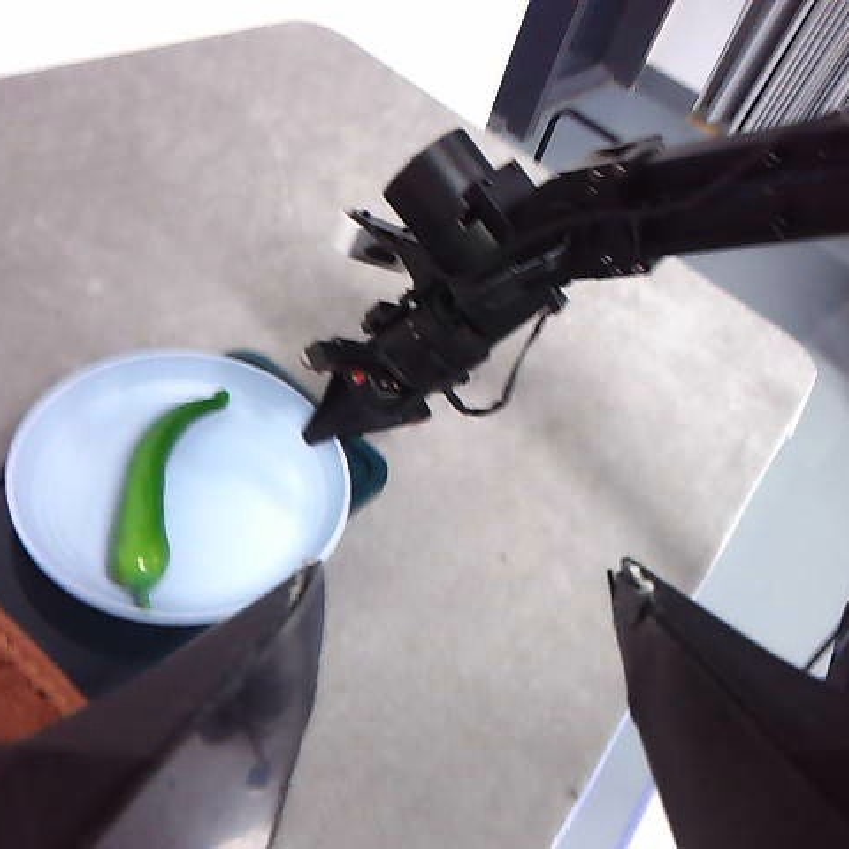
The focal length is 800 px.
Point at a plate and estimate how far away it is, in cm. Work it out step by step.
Pixel: (255, 496)
Edge pixels: (36, 562), (307, 402)
Size in pixels = √((307 − 36)² + (562 − 402)²) = 315 px
True size ≈ 20.8 cm
Depth = focal length × true size / size in pixels = 800 × 20.8 / 315 = 52.8 cm
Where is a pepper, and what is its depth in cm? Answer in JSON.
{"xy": [142, 552], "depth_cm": 47.5}
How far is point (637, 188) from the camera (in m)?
0.424
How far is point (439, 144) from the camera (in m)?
0.451
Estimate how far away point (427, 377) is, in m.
0.514
